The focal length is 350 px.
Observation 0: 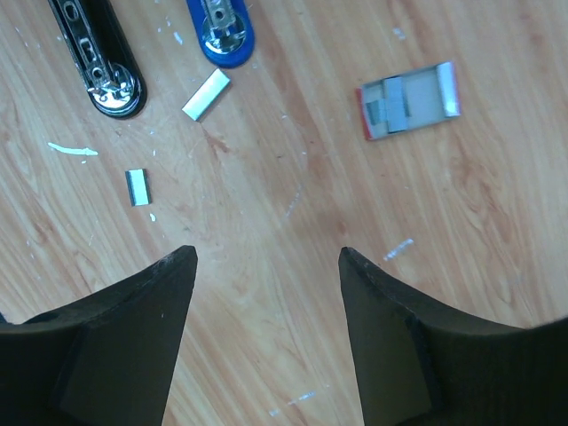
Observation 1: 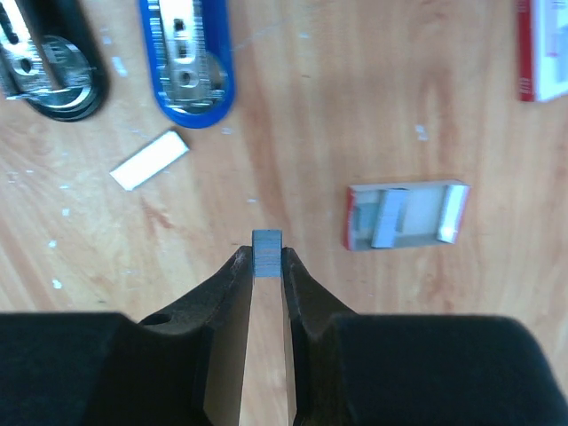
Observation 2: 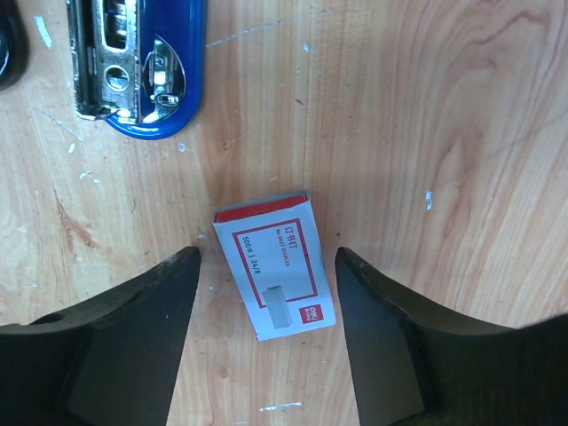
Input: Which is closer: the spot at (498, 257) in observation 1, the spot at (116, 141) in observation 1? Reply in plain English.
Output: In the comparison between the spot at (498, 257) in observation 1 and the spot at (116, 141) in observation 1, the closer to the camera is the spot at (116, 141) in observation 1.
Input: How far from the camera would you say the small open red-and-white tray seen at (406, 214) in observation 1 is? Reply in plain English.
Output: The small open red-and-white tray seen at (406, 214) in observation 1 appears at a camera distance of 7.9 in.
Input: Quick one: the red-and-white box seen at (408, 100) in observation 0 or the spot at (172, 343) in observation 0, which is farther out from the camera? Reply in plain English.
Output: Of the pair the spot at (172, 343) in observation 0 and the red-and-white box seen at (408, 100) in observation 0, the one farther out is the red-and-white box seen at (408, 100) in observation 0.
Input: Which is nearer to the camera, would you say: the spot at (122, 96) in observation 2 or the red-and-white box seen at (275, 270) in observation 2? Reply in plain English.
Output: Out of the spot at (122, 96) in observation 2 and the red-and-white box seen at (275, 270) in observation 2, closest to the camera is the spot at (122, 96) in observation 2.
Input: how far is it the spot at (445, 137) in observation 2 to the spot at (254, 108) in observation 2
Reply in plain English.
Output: Going straight from the spot at (445, 137) in observation 2 to the spot at (254, 108) in observation 2 covers 2.9 in.
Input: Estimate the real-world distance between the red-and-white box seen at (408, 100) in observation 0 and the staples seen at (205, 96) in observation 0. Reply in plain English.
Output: A string stretched from the red-and-white box seen at (408, 100) in observation 0 to the staples seen at (205, 96) in observation 0 would measure 5.6 in.
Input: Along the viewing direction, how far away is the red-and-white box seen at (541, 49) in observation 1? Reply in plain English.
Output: The range from the camera to the red-and-white box seen at (541, 49) in observation 1 is 6.4 in.
